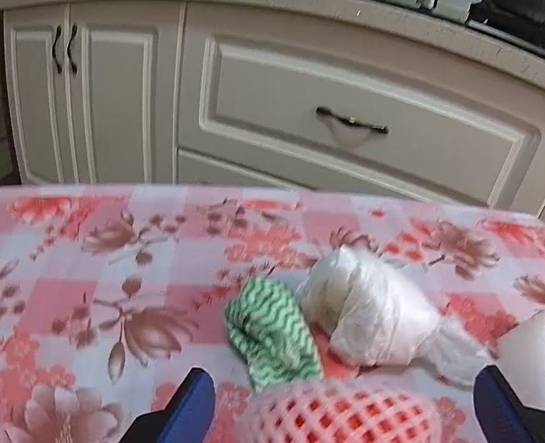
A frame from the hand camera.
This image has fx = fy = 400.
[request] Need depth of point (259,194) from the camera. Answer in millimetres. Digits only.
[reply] 421
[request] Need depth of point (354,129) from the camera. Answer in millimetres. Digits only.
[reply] 687
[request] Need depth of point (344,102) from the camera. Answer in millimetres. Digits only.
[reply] 670
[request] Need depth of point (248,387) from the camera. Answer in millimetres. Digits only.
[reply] 234
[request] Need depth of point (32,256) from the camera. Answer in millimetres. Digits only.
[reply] 311
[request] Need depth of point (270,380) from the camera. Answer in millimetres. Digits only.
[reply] 228
